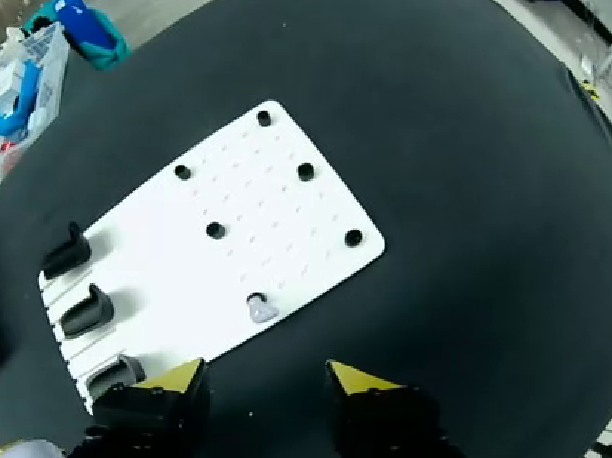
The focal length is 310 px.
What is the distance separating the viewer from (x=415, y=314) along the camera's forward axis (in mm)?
218

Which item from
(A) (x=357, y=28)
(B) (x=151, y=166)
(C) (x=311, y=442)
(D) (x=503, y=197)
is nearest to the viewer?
(C) (x=311, y=442)

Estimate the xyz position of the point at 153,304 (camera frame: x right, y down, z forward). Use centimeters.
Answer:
(-12.1, 6.0, 22.3)

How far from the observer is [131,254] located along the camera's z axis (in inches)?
9.20

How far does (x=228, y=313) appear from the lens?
22.0 centimetres

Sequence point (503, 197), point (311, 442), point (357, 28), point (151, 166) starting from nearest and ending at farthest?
point (311, 442) → point (503, 197) → point (151, 166) → point (357, 28)

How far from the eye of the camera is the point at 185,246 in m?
0.23

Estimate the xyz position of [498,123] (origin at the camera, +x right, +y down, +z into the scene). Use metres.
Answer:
(0.190, -0.103, 0.251)

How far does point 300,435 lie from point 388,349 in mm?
95

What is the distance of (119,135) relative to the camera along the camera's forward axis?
10.77 inches

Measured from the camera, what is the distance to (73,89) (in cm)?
50.7

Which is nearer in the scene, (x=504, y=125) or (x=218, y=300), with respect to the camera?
(x=218, y=300)

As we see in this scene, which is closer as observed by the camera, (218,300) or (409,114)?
(218,300)

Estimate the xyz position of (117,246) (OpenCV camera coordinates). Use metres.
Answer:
(-0.162, 0.014, 0.236)

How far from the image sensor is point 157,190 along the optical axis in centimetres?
24.5

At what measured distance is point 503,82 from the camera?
0.26m

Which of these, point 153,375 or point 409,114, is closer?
point 153,375

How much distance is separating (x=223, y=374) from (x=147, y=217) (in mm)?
145

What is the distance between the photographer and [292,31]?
0.29 m

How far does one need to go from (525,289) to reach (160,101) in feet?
1.27

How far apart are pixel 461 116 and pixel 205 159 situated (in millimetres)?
235

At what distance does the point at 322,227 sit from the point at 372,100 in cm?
12.9

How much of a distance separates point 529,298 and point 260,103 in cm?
29.5
